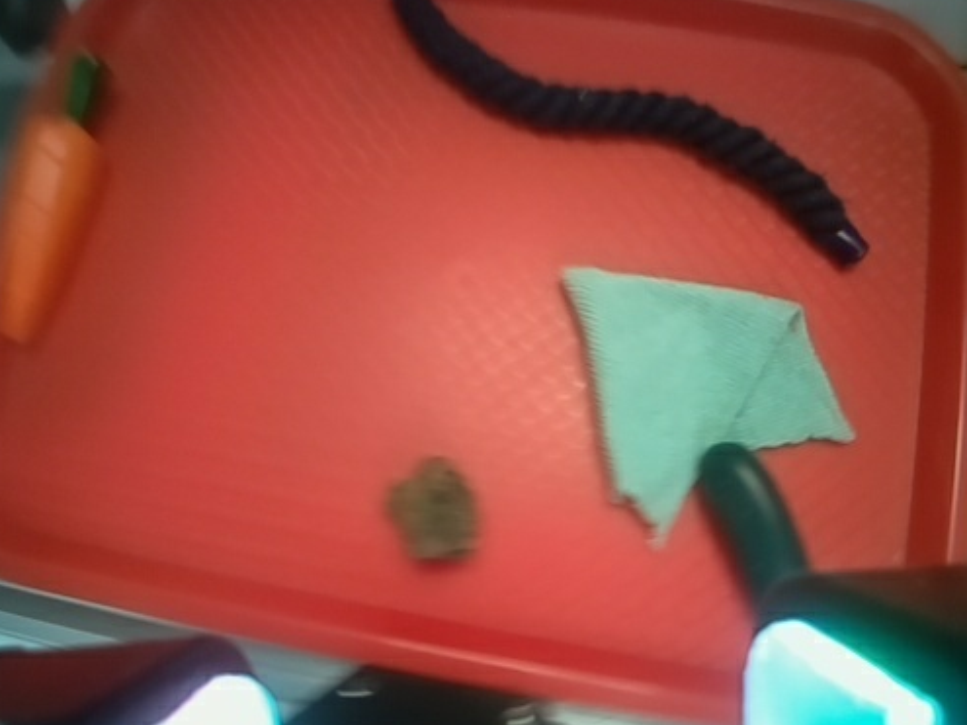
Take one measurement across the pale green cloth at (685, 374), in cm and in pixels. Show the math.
Actual size ~ 8.9 cm
Endpoints: (599, 411), (805, 325)
Size in the image = sqrt((805 - 599)**2 + (411 - 325)**2) = 223 px
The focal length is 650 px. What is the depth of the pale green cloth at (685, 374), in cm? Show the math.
Depth = focal length * actual size / size in the image = 650 * 8.9 / 223 = 25.9 cm
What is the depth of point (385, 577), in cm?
24.4
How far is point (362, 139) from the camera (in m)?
0.268
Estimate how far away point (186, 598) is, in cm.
23.6
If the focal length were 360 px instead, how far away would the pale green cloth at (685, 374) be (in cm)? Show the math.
Depth = focal length * actual size / size in the image = 360 * 8.9 / 223 = 14.4 cm
